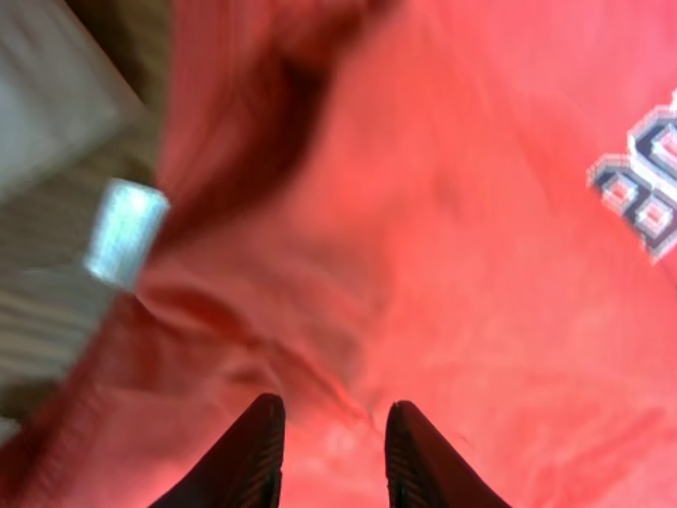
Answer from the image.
**What's the remaining forward stroke to the red cloth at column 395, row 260?**
0.062 meters

**Camera view: the red cloth left or right of the gripper?**
right

**How far do you have to raise or lower the gripper, in its own frame, to point straight at the red cloth?**
0.005 meters up

